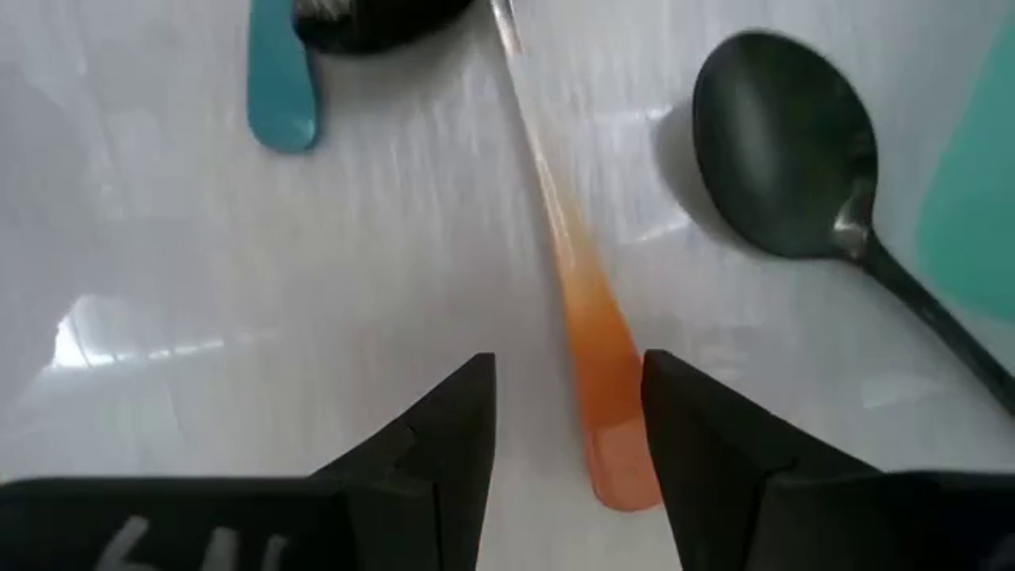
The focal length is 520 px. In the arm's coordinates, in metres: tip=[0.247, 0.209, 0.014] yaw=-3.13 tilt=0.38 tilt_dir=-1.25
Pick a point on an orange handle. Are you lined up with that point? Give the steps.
Orange handle: at (603, 389)
Where the gripper would land: (565, 366)
Error right in the image ≈ 0.009 m
Error up in the image ≈ -0.005 m
Image right, in the arm's axes = (cos(yaw), sin(yaw)) = (cos(-3.13), sin(-3.13)) = (-1.000, -0.012)
Image up, in the arm's axes = (-sin(yaw), cos(yaw)) = (0.012, -1.000)
Move = error right × image right + error up × image up = 0.009 × (-1.000, -0.012) + (-0.005) × (0.012, -1.000) = (-0.009, 0.005) m
New position = tip + move = (0.247, 0.209) + (-0.009, 0.005) = (0.238, 0.214) m
Length of the move = √((-0.009)² + 0.005²) = 0.010 m
Lined up (within 0.02 m)? 0.010 < 0.02, so yes
